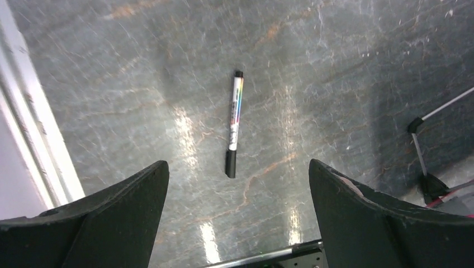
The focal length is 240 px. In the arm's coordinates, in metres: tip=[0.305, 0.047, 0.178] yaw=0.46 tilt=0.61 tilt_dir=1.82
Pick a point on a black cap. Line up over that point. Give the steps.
Black cap: pixel (231, 156)
Spot straight below the gripper: (219, 113)
Gap right in the picture ≈ 0.014 m
Gap up in the picture ≈ -0.058 m
Picture right, in the arm's axes = (cos(yaw), sin(yaw)) = (cos(0.46), sin(0.46)) = (0.896, 0.444)
Picture up, in the arm's axes = (-sin(yaw), cos(yaw)) = (-0.444, 0.896)
Move = gap right × picture right + gap up × picture up = 0.014 × (0.896, 0.444) + (-0.058) × (-0.444, 0.896) = (0.038, -0.046) m
New position = tip + move = (0.305, 0.047) + (0.038, -0.046) = (0.343, 0.001) m
Distance to move = √(0.038² + (-0.046)²) = 0.060 m
Lined up before the move (within 0.02 m)? 0.060 ≥ 0.02, so no
